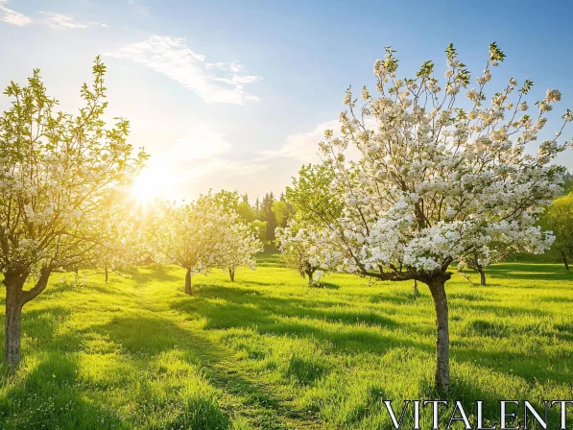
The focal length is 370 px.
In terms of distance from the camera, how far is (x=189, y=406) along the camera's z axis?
892 cm

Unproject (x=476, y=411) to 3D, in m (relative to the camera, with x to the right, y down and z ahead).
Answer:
(4.73, 4.92, 9.74)

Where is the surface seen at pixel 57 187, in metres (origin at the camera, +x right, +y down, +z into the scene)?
(-6.29, -0.75, 9.72)

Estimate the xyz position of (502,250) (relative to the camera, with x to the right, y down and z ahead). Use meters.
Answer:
(5.44, 0.89, 9.92)

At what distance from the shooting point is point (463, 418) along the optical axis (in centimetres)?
919

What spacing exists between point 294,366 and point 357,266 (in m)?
4.78

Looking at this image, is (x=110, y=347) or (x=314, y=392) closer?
(x=314, y=392)

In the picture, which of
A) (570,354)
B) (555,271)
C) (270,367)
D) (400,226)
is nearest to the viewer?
(400,226)

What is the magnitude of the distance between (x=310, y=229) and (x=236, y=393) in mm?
5340

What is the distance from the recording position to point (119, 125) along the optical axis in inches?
413

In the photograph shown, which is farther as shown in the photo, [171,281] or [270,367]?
[171,281]

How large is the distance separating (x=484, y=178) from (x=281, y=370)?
854 cm

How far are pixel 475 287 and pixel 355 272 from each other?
34.2 meters

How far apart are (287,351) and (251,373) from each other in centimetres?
199

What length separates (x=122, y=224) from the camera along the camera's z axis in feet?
38.0

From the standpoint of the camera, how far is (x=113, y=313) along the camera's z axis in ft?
72.4

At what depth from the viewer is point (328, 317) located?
21961 mm

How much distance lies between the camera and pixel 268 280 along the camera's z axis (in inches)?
1926

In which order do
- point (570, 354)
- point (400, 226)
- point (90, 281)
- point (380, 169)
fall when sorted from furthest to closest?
point (90, 281) → point (570, 354) → point (380, 169) → point (400, 226)

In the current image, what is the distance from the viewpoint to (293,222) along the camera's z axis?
13.0 m

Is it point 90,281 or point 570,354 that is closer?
point 570,354

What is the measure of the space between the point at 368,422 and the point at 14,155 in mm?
11321

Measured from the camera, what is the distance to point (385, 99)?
1019cm
